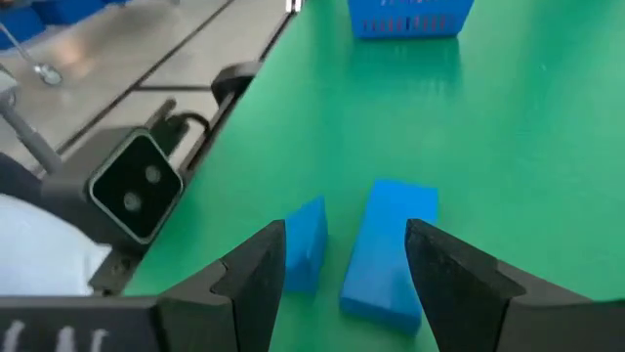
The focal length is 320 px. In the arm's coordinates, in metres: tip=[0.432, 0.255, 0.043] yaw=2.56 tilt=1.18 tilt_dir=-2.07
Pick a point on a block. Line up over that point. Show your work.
Block: pixel (378, 293)
Spot straight below the gripper: (350, 262)
Gap right in the picture ≈ 0.009 m
Gap up in the picture ≈ -0.013 m
Picture right, in the arm's axes = (cos(yaw), sin(yaw)) = (cos(2.56), sin(2.56)) = (-0.836, 0.549)
Picture up, in the arm's axes = (-sin(yaw), cos(yaw)) = (-0.549, -0.836)
Move = gap right × picture right + gap up × picture up = 0.009 × (-0.836, 0.549) + (-0.013) × (-0.549, -0.836) = (0.000, 0.016) m
Target = tip + move = (0.432, 0.255) + (0.000, 0.016) = (0.432, 0.271) m
Length of the move = √(0.000² + 0.016²) = 0.016 m
Lined up before the move (within 0.02 m)? 0.016 < 0.02, so yes
